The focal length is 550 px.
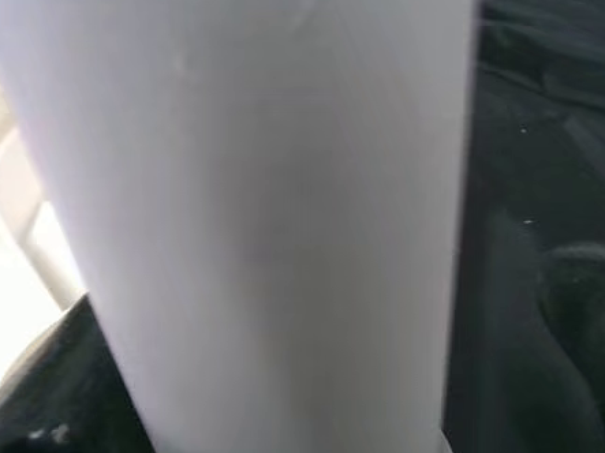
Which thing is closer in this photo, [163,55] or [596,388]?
[163,55]

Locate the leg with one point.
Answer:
(264, 194)

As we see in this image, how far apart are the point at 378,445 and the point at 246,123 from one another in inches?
1.54

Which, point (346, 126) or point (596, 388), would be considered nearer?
point (346, 126)

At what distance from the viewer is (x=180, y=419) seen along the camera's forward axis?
6.2 cm

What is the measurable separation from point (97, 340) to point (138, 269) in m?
0.014

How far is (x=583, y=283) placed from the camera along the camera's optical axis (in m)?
0.081

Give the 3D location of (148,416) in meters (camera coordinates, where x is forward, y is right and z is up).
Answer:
(0.065, -0.018, -0.022)

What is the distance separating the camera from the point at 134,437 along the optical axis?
6.5 centimetres

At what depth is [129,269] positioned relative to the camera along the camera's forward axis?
5.7 cm

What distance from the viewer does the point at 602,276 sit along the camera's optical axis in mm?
78

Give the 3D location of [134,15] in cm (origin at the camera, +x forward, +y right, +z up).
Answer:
(4.6, -1.4, 1.8)

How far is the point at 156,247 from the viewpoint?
2.12 inches

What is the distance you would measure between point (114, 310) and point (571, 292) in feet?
0.215

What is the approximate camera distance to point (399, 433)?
0.213 ft

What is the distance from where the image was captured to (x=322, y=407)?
0.058m
